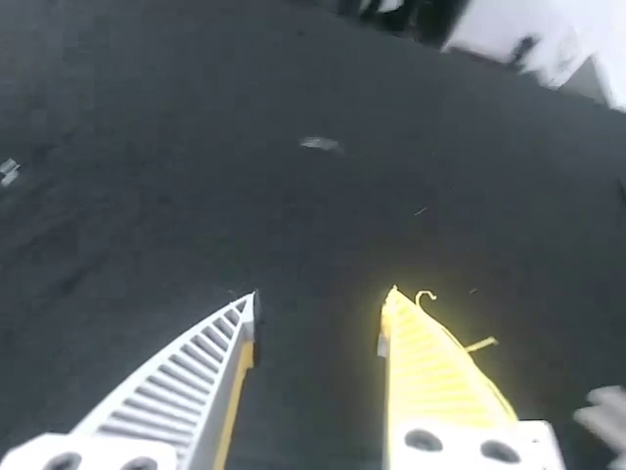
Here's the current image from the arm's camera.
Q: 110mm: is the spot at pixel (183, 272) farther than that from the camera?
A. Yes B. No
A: A
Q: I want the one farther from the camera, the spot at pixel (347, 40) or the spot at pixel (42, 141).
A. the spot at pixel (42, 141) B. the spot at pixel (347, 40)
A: B
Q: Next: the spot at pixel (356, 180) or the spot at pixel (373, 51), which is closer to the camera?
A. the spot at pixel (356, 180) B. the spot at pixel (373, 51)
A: A
